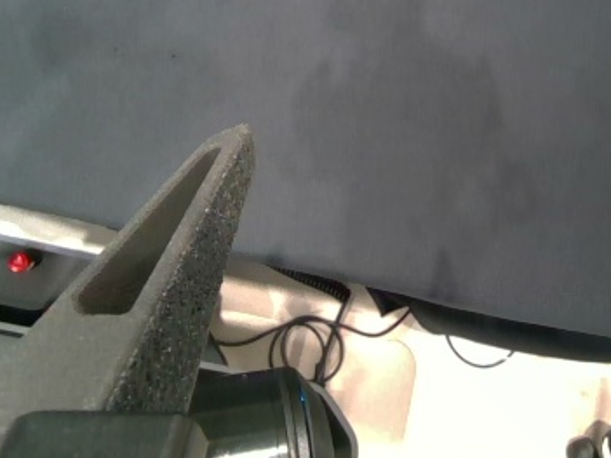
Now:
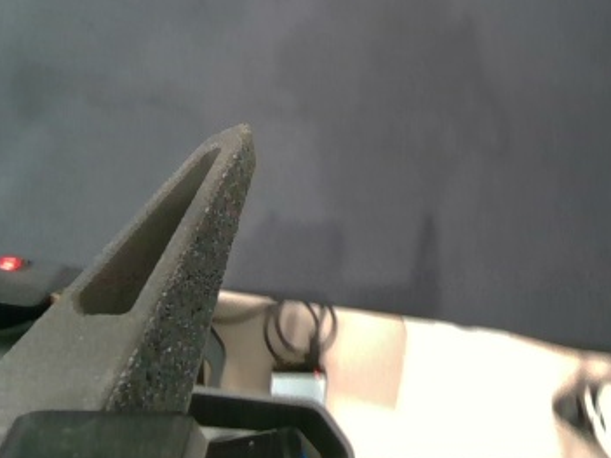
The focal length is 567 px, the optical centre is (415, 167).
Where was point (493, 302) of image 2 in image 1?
[510, 282]
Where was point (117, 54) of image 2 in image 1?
[142, 10]
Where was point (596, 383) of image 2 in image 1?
out of view
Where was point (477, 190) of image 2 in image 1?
[496, 165]
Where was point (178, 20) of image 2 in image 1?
out of view
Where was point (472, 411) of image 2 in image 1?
[482, 454]
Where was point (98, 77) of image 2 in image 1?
[122, 30]
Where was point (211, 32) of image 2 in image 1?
out of view
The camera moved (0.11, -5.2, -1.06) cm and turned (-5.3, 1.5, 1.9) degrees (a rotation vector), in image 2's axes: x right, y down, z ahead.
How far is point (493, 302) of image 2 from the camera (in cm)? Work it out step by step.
In image 1: (510, 282)
Lens distortion: small
With the camera's turn undone = (510, 282) rotated by (5.3, -1.5, -1.9) degrees = (496, 225)
Disparity in y = 225 - 302 = -77 px
Pixels from centre = 225 - 167 = 58 px
Depth = (focal length · move down - pixels from centre · move ahead) / disparity = (567 · (-5.2) - 58 · (-1.06)) / (-77) = (-2948.4 - (-61.48)) / (-77) = -2886.92 / (-77) = 37.5 cm
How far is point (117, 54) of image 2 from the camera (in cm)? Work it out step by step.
In image 1: (142, 10)
Lens distortion: small
With the camera's turn undone = (142, 10) rotated by (5.3, -1.5, -1.9) degrees = (109, -41)
Disparity in y = -41 - 54 = -95 px
Pixels from centre = -41 - 167 = -208 px
Depth = (focal length · move down - pixels from centre · move ahead) / disparity = (567 · (-5.2) - (-208) · (-1.06)) / (-95) = (-2948.4 - 220.48) / (-95) = -3168.88 / (-95) = 33.4 cm
